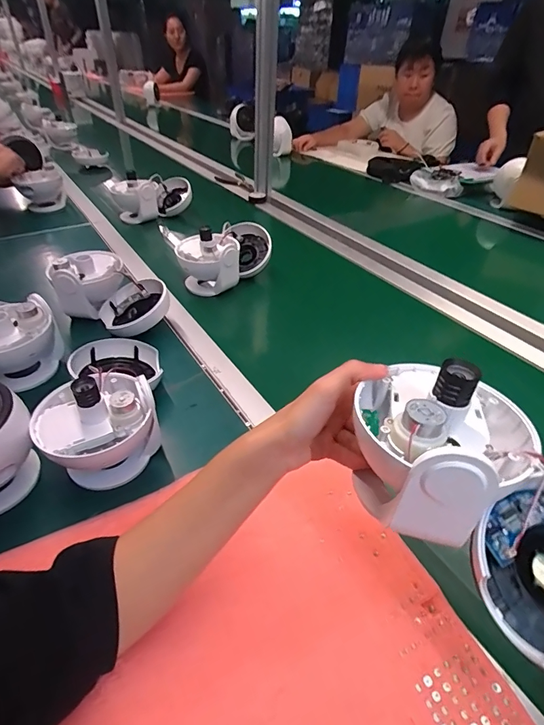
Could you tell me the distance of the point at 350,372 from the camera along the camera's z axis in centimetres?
29.2

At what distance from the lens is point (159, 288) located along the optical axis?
667 mm

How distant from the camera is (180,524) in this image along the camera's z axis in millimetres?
293

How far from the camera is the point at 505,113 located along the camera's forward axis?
1.33m

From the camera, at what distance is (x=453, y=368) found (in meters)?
0.26

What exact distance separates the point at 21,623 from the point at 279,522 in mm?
221

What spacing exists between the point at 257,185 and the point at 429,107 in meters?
1.01

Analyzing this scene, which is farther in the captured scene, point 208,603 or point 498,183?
point 498,183

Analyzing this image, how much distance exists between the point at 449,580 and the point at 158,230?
1.06m

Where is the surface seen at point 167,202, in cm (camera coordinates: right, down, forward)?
(-28.3, -43.2, 107.7)

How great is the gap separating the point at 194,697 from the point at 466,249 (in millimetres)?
1254

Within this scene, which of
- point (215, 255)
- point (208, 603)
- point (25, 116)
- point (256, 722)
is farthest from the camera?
point (25, 116)

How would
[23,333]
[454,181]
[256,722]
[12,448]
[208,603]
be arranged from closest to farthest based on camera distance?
1. [256,722]
2. [208,603]
3. [12,448]
4. [23,333]
5. [454,181]

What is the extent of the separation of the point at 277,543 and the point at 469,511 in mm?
201

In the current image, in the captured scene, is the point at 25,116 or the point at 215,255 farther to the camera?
the point at 25,116

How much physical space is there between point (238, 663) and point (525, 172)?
3.803 ft

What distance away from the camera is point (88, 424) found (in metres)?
0.41

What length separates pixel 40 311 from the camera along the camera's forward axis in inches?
20.59

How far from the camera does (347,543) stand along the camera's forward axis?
15.04 inches

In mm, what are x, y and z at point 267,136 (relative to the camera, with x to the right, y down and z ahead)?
(-11, -599, 1052)

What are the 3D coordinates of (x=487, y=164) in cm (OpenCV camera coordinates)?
(72.5, -66.6, 133.9)

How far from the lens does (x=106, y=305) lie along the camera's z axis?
663 millimetres

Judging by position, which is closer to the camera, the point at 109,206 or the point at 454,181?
the point at 109,206
